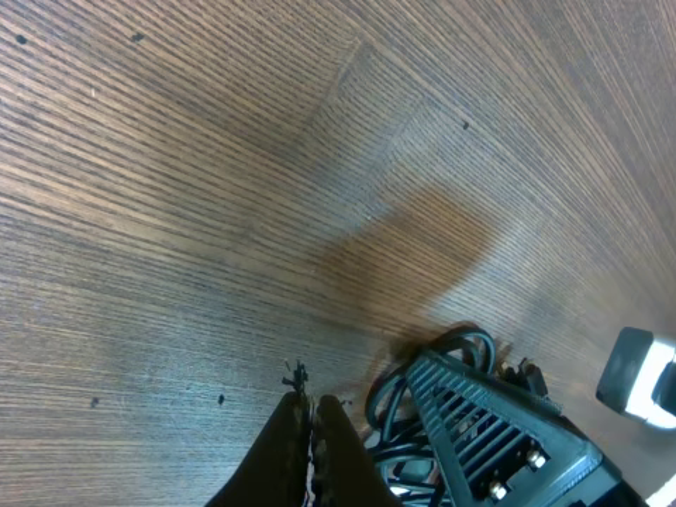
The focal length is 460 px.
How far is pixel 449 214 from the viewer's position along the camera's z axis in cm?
22.4

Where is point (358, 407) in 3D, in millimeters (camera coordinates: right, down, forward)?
(11, 89, 262)

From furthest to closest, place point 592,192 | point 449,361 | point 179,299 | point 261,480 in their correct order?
point 592,192
point 449,361
point 179,299
point 261,480

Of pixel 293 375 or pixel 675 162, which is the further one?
pixel 675 162

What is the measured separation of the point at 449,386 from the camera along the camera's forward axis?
229 millimetres

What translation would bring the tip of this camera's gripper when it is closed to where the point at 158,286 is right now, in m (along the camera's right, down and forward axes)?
(-0.059, -0.022, 0.066)

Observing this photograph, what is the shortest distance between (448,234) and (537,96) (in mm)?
76

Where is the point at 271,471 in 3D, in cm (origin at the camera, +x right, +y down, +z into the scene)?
(-0.9, 3.0, 6.2)

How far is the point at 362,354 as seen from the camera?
0.241 meters

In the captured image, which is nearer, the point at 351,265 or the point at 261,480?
the point at 261,480

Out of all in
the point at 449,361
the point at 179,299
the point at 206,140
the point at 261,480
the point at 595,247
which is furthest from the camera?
the point at 595,247

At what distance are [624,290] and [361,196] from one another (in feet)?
0.974

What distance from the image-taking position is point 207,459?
0.218 meters

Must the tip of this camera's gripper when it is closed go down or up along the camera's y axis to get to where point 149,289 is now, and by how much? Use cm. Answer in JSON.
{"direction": "up", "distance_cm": 2.1}

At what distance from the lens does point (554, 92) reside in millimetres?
221

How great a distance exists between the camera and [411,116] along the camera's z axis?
184 millimetres

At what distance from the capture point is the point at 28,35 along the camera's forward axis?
110 millimetres

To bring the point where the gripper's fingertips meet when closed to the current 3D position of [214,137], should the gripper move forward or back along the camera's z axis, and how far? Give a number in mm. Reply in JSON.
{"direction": "forward", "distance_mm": 52}

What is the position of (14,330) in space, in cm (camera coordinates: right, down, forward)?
(-10.5, 2.5, 14.2)

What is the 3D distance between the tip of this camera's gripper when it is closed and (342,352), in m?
0.138

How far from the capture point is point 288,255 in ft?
0.607

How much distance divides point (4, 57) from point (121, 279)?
0.240ft

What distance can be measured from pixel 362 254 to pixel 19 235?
130 millimetres

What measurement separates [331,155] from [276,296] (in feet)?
0.206

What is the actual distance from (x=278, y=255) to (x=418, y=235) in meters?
0.073

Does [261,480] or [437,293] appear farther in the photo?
[437,293]

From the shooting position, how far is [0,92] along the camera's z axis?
112mm
